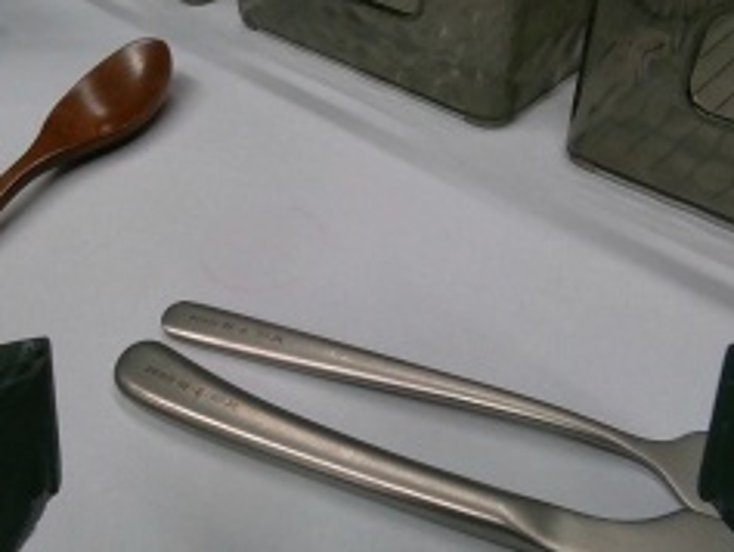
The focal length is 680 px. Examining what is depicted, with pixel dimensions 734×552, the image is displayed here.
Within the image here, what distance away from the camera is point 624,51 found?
19.9 cm

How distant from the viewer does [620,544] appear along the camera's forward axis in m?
0.138

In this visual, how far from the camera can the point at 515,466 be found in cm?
15.2

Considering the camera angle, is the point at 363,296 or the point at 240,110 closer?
the point at 363,296

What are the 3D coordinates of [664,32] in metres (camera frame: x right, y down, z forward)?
(0.079, -0.065, 0.190)

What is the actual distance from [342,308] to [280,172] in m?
0.069

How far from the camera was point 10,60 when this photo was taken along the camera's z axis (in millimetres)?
312

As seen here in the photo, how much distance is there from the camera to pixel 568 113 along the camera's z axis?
9.72 inches

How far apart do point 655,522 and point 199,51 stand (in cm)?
25.8

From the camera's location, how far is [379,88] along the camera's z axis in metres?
0.267

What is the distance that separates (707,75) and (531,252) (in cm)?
11.6

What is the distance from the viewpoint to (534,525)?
140mm

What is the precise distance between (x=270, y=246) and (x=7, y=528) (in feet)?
0.475

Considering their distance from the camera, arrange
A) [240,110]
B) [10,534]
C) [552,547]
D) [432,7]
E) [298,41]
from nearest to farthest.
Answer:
[10,534] < [552,547] < [432,7] < [240,110] < [298,41]

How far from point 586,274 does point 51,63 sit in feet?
0.839

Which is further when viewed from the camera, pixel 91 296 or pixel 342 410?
pixel 91 296

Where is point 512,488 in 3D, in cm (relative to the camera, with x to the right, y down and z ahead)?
(3.2, 4.7, 14.9)

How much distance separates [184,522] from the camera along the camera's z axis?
0.478 ft

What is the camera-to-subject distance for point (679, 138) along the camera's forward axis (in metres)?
0.202

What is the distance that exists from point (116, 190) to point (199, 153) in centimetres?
3.3

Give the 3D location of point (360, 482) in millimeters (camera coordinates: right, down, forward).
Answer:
(-2, 46, 150)

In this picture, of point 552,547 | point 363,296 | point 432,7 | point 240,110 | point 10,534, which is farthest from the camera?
point 240,110

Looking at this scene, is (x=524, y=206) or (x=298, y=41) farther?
(x=298, y=41)
